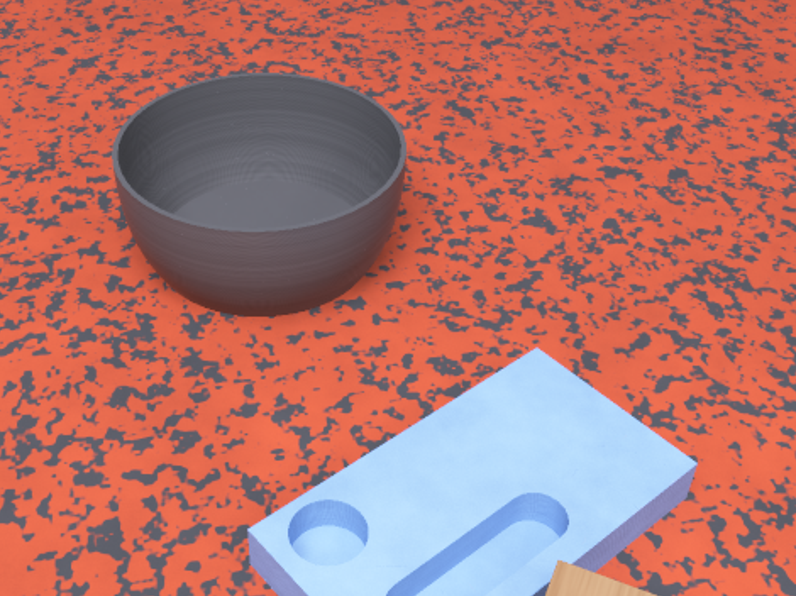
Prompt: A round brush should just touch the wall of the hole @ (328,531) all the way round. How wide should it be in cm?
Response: 3.8 cm

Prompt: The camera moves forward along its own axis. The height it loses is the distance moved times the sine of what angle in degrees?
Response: 40 degrees

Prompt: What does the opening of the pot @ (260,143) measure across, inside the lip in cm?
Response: 17.3 cm

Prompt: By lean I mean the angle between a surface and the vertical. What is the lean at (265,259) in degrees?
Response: 4 degrees

